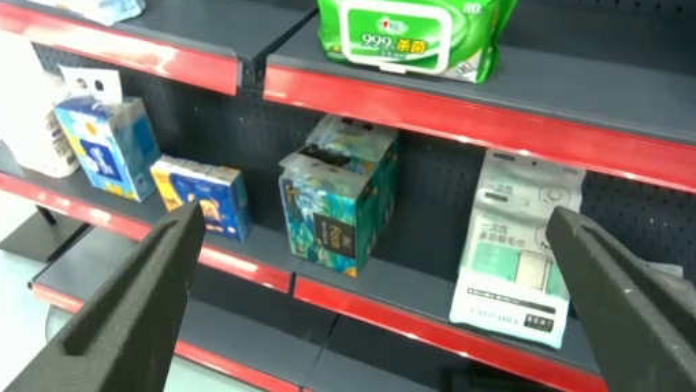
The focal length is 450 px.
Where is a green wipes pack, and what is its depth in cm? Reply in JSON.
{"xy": [408, 27], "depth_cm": 43.1}
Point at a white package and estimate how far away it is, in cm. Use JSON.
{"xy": [519, 247], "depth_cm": 70.0}
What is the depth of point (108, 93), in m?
0.773
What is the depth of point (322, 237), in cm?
72.0
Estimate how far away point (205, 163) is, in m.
0.961
